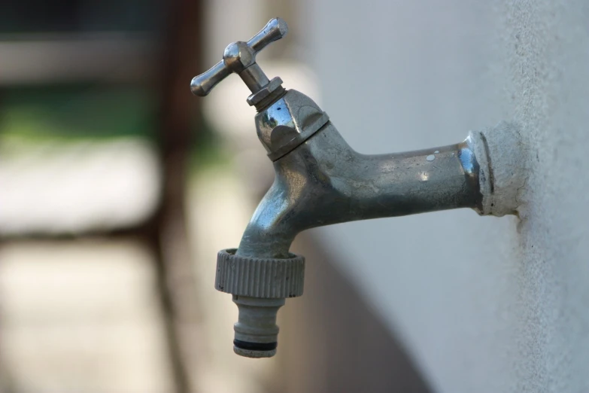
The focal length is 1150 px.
Before I do anything, I need to know how wide the outdoor faucet is. (in centimeters) No need to be exact.
12 centimeters.
distance from camera to the ridged plastic coupling? (in centimeters) No need to be exact.
43 centimeters.
Could a parallel gripper set to 5 centimeters close around the hexagonal nut at pixel (288, 123)?
Yes.
